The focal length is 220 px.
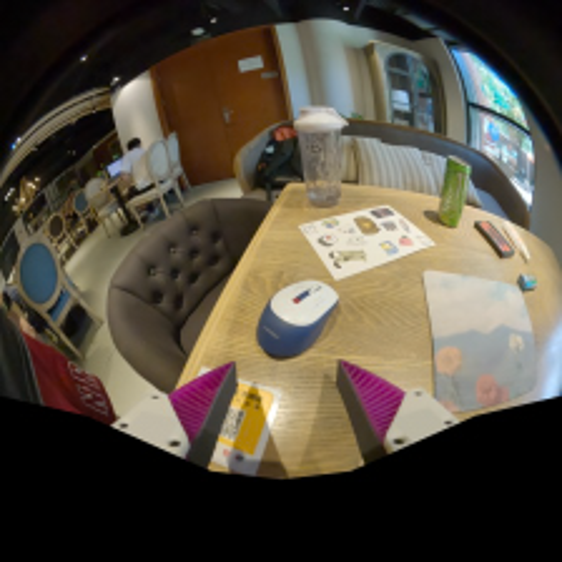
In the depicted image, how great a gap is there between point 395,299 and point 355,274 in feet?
0.230

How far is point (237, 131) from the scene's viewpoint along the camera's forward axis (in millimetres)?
2548

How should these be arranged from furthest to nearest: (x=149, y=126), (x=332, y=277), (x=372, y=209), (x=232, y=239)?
(x=149, y=126) > (x=232, y=239) > (x=372, y=209) > (x=332, y=277)

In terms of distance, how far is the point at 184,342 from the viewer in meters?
0.583

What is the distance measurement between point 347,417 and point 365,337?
96mm

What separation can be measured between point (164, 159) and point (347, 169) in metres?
2.134

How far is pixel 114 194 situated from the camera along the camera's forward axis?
84.43 inches

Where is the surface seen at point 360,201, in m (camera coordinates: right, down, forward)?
(0.178, -0.178, 0.453)

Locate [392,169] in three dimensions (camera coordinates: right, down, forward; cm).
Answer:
(58.4, -58.4, 93.5)

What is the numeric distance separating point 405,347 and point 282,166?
113.3 centimetres

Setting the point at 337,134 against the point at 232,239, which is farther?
the point at 232,239

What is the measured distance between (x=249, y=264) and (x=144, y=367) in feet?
0.976

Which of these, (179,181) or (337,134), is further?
(179,181)

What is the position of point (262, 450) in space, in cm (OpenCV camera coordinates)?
(-1.9, 16.5, 16.4)

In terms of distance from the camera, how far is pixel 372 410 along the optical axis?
0.283ft

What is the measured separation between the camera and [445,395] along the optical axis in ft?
0.528

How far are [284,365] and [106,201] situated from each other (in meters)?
3.763

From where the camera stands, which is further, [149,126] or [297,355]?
[149,126]

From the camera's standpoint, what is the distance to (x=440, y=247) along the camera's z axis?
31.8 centimetres

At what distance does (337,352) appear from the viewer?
0.230 metres

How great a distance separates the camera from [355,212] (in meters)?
0.425

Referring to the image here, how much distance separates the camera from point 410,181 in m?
0.916

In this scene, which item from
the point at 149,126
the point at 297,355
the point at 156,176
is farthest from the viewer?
the point at 149,126
